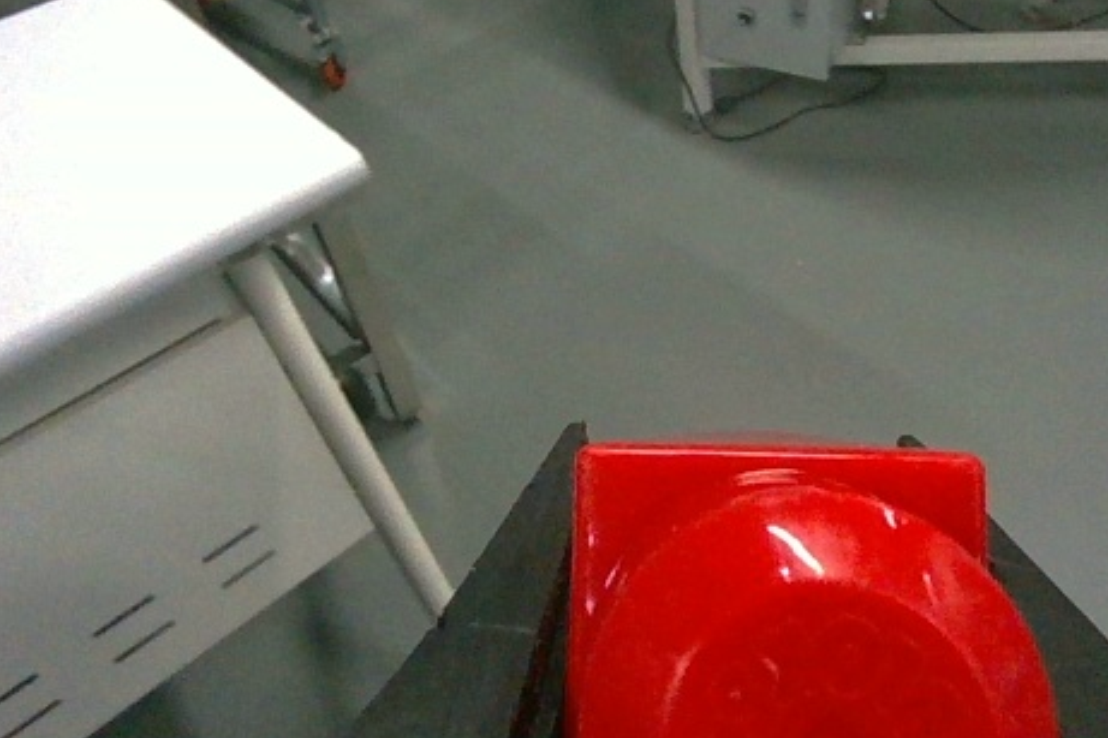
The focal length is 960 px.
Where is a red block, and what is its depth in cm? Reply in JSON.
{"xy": [796, 628], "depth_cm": 6.1}
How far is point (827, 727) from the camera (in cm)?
6.1
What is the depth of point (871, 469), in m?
0.077
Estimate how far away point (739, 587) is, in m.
0.063
